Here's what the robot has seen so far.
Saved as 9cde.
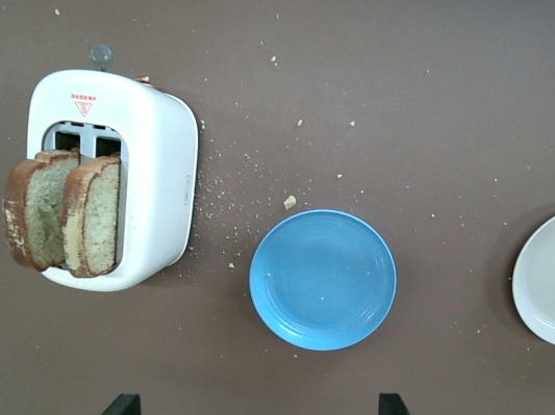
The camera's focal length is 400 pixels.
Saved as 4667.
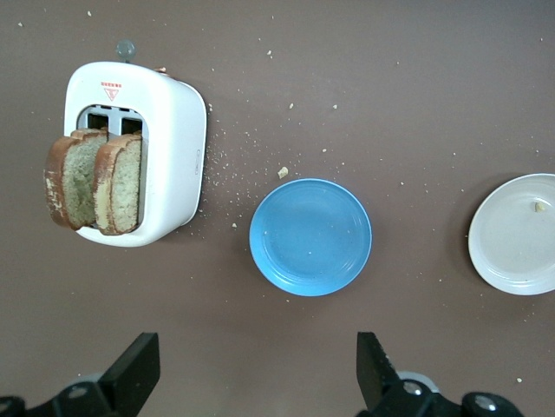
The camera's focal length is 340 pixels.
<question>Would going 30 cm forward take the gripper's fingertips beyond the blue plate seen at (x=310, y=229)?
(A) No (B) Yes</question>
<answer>A</answer>
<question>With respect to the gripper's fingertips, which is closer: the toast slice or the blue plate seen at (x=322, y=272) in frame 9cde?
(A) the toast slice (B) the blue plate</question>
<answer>A</answer>
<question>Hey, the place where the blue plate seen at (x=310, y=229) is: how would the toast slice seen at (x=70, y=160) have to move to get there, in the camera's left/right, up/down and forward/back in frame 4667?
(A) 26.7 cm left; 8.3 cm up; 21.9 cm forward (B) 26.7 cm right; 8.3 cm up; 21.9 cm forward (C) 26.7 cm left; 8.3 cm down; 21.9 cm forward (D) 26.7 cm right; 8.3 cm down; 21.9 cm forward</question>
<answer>D</answer>
